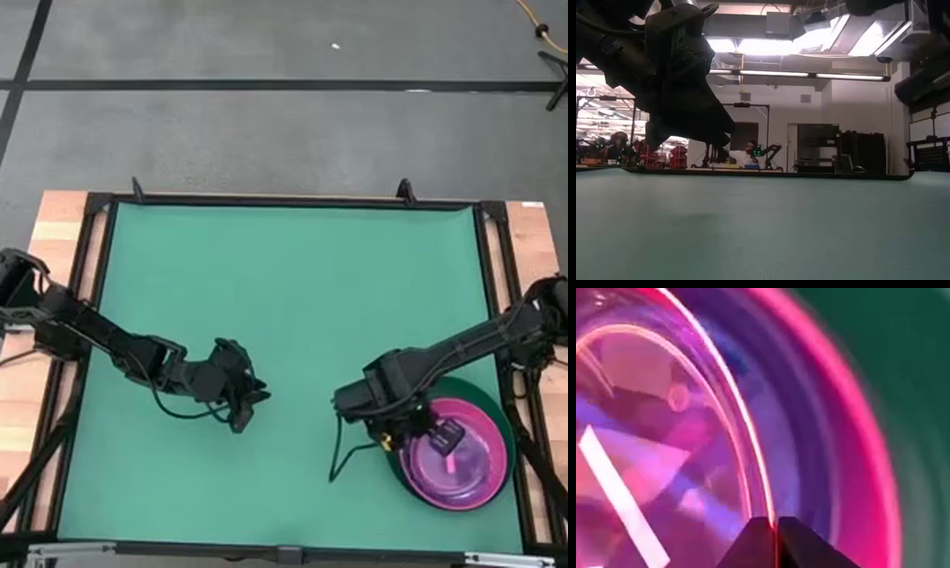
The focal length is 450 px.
Q1. From the viewpoint of this shot, is the small translucent pink plate at column 617, row 445 under 100mm away? Return a boolean.
A1. false

Q2. From the viewpoint of this shot, is the hot pink plate at column 873, row 486 under 300mm away? Return a boolean.
A2. true

Q3. From the viewpoint of this shot, is the spot at pixel column 713, row 507 under 70mm away? Return a boolean.
A3. false

Q4. From the viewpoint of this shot, is the spot at pixel column 609, row 494 under 300mm away? Return a boolean.
A4. true

Q5. From the viewpoint of this shot, is the spot at pixel column 587, row 347 under 70mm away? Return a boolean.
A5. false

Q6. From the viewpoint of this shot, is the spot at pixel column 746, row 444 under 80mm away? Return a boolean.
A6. false

